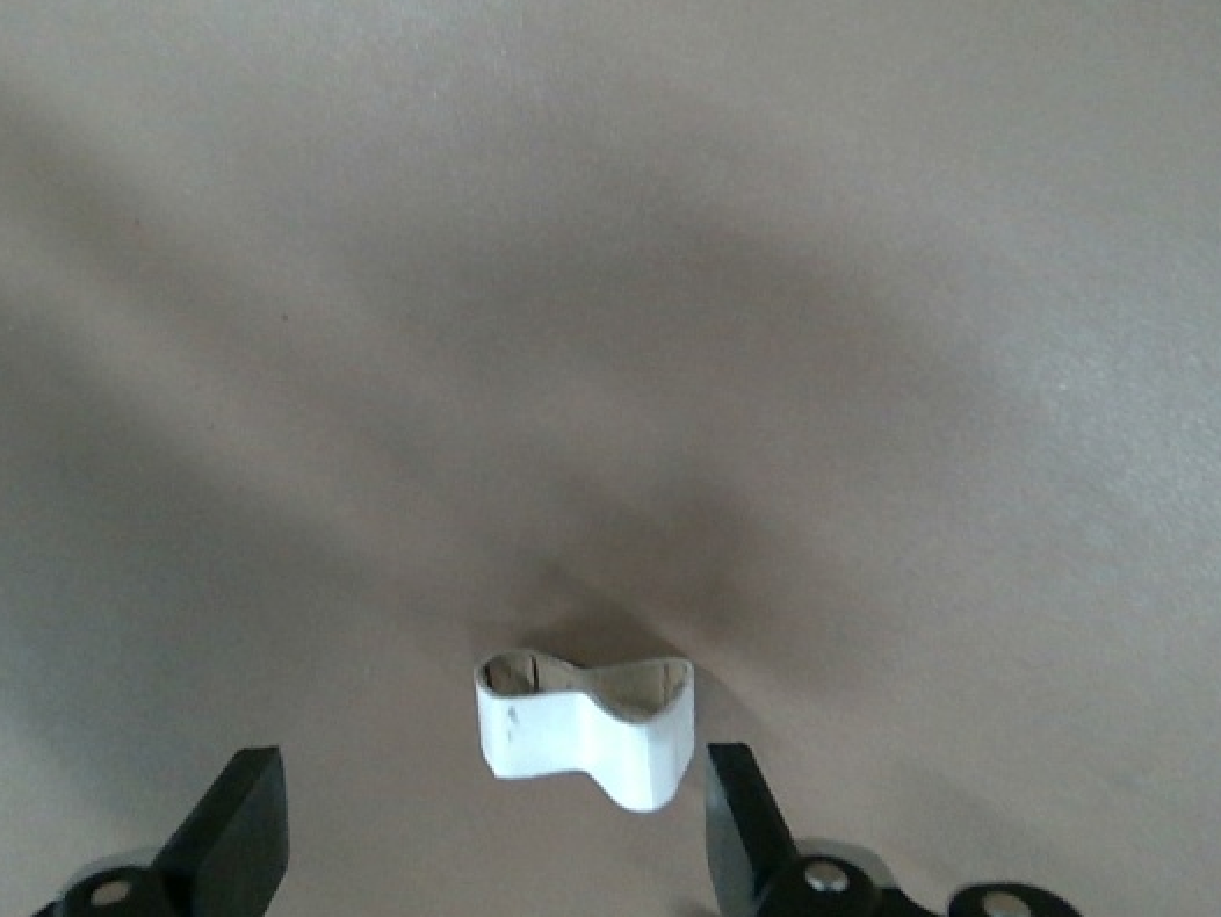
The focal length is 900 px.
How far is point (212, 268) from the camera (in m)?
0.239
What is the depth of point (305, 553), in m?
0.241
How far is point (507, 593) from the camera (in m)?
0.223
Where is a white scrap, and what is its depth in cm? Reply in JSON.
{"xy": [583, 727], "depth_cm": 18.7}
